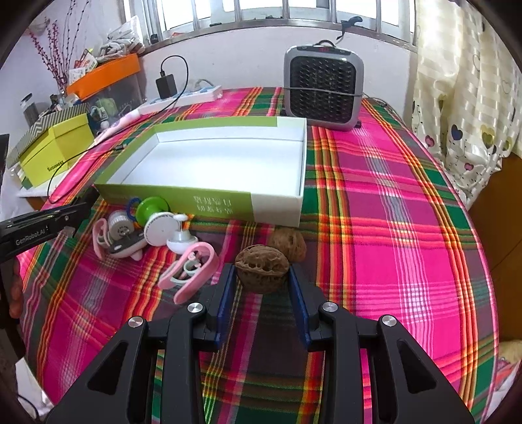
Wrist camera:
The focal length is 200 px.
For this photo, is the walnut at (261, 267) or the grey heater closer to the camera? The walnut.
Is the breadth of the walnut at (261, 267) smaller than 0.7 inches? Nope.
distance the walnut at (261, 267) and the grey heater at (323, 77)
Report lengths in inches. 10.1 inches.
